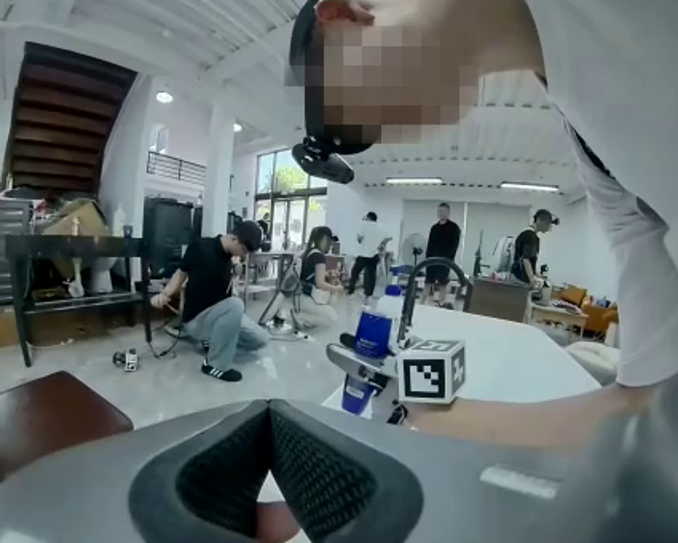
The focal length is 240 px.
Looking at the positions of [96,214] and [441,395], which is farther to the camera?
[96,214]

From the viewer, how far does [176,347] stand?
1.533m

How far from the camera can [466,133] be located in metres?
3.518

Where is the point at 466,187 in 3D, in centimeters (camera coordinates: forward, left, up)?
(557.1, -307.0, 194.5)

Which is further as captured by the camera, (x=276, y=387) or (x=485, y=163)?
(x=485, y=163)

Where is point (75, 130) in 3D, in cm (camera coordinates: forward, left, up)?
(155.9, 299.6, 182.7)

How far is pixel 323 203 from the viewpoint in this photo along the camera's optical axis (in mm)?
5136

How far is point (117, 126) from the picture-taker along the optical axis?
77.39 inches

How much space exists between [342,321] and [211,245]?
2.001 metres

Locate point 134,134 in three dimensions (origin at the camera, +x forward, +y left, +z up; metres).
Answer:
(1.747, 2.025, 1.503)

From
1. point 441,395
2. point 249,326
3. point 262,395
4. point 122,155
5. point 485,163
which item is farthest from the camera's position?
point 485,163

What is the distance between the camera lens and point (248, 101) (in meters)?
2.687

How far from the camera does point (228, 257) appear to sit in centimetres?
140.5

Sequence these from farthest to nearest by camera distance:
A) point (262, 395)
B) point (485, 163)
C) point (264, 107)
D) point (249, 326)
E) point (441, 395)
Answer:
point (485, 163), point (264, 107), point (249, 326), point (262, 395), point (441, 395)

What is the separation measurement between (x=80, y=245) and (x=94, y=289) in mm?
892

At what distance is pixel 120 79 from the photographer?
1.527 m

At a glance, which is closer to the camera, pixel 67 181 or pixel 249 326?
pixel 249 326

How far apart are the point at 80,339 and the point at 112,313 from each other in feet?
1.325

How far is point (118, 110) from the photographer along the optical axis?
182.7cm

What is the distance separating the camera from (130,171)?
70.37 inches

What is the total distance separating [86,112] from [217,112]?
1627mm

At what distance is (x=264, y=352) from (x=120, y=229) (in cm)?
158.2

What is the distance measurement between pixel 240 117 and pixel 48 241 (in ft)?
8.739
